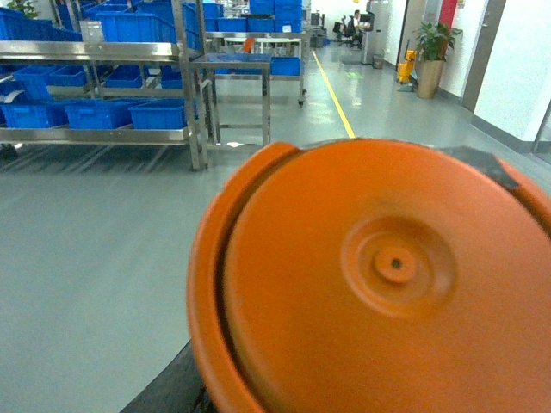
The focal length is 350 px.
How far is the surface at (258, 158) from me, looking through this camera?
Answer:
0.084 metres
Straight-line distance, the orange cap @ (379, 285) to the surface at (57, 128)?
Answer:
2.845 metres
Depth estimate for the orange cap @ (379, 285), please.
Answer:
0.067 metres
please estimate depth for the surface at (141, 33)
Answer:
2.053 metres
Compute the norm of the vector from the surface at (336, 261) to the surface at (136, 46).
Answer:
2.413 metres
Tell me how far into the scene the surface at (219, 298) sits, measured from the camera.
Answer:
0.069 metres
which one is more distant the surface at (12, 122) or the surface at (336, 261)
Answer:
the surface at (12, 122)
